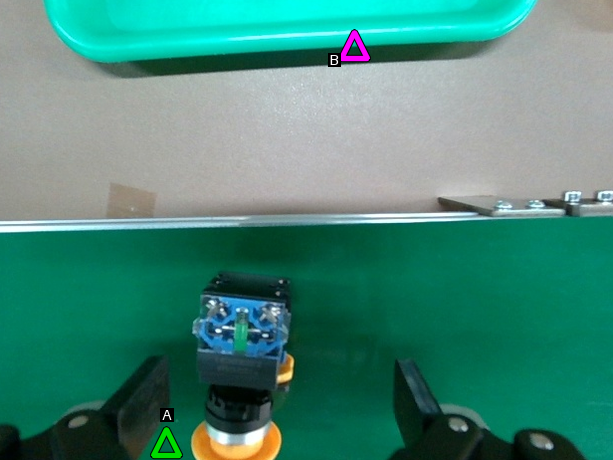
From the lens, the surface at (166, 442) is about 19cm away.
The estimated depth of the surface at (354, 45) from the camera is 20cm.
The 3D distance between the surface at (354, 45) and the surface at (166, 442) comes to 22cm.
